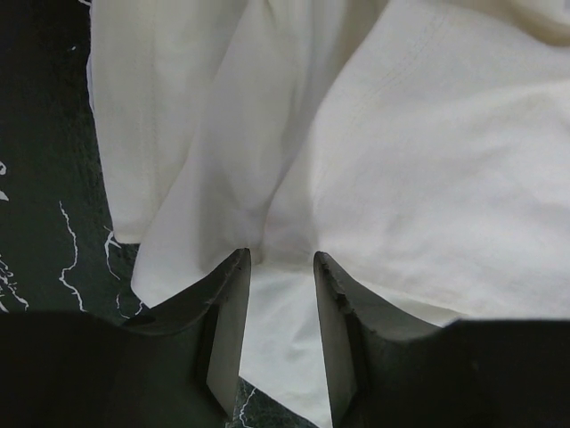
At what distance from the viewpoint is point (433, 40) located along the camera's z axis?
13.8cm

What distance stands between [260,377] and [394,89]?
0.578ft

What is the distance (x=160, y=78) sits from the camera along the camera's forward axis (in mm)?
135

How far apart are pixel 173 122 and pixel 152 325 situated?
0.097m

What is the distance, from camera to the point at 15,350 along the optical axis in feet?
0.103

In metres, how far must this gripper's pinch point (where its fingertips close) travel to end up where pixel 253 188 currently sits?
0.035

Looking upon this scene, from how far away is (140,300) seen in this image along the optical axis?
0.179 metres

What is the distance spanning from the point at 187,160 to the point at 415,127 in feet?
0.333

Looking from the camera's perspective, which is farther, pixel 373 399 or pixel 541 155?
pixel 541 155

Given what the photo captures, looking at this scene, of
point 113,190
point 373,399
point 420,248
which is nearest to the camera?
point 373,399

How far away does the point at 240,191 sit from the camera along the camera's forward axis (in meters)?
0.156

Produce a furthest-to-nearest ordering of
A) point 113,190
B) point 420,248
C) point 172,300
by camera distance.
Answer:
point 420,248
point 113,190
point 172,300

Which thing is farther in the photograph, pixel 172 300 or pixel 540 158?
pixel 540 158

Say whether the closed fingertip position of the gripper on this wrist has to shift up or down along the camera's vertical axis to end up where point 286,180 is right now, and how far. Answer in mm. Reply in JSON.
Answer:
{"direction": "up", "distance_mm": 36}

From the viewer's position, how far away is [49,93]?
13.3 centimetres

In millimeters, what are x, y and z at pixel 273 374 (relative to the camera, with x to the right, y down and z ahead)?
(-8, 96, 212)

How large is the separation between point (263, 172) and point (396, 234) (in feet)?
0.240

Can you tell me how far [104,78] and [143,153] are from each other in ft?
0.104

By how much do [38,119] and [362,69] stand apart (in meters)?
0.131

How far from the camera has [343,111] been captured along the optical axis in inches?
5.81

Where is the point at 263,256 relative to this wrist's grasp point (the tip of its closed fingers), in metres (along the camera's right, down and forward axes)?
(-0.010, 0.000, 0.023)

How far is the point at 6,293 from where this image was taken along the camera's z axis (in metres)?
0.168

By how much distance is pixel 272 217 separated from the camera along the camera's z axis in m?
0.163

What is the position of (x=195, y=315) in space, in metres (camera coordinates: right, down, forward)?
(-0.021, 0.022, 0.079)

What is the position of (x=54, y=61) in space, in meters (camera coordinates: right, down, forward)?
(-0.087, -0.058, 0.128)

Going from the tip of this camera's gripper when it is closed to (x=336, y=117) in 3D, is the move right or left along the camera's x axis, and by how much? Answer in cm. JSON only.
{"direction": "right", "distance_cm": 2.3}

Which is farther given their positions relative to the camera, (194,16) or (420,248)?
(420,248)
